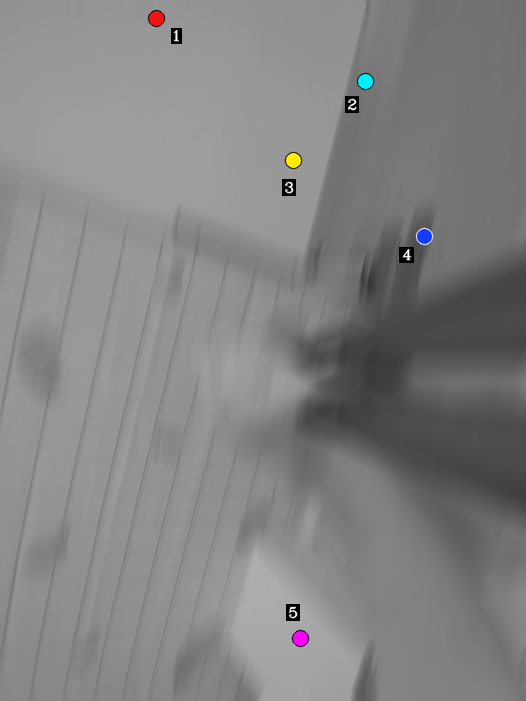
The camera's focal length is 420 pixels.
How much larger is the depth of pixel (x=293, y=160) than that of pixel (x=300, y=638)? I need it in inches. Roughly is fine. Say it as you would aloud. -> Ten inches.
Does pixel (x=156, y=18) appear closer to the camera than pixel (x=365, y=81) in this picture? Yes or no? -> Yes.
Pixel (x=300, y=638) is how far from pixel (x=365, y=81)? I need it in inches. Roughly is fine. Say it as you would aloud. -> Forty-two inches.
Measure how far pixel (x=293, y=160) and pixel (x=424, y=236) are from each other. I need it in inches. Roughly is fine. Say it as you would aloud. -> Twelve inches.
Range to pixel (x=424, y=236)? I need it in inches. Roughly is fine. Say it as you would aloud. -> Thirty-one inches.
